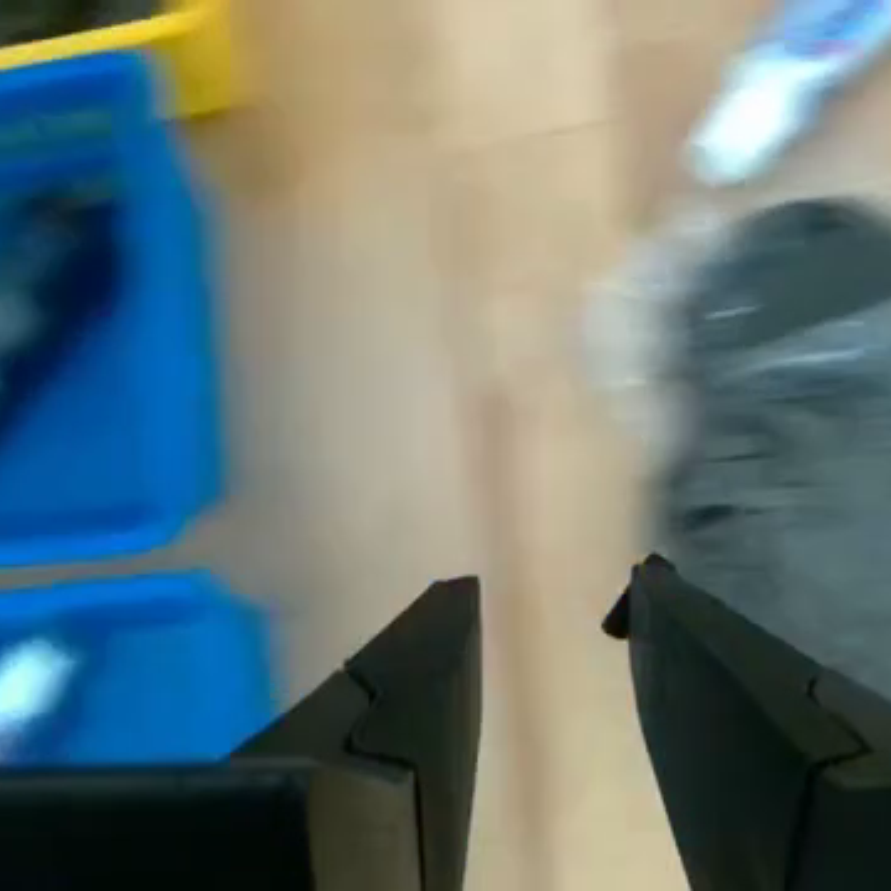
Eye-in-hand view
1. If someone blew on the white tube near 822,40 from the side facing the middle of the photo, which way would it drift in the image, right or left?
right
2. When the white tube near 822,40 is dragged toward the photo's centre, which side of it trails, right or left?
right
